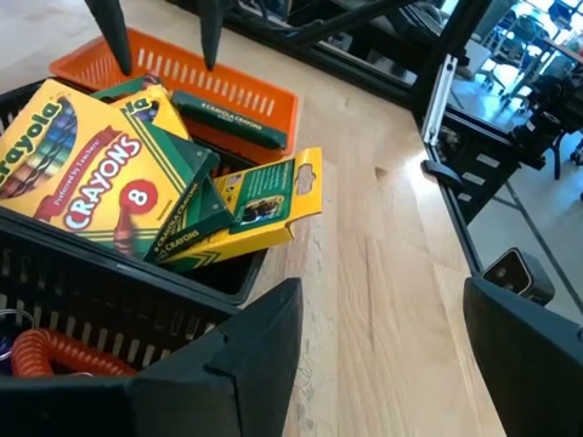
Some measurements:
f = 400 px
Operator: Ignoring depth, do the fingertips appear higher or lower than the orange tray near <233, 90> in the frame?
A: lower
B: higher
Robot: A
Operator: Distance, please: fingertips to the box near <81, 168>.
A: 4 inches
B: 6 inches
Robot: B
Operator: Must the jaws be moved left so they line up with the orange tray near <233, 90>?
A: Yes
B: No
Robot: A
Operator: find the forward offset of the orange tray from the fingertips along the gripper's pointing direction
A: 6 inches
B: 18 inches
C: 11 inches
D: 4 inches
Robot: C
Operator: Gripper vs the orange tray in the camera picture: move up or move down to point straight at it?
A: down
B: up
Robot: B
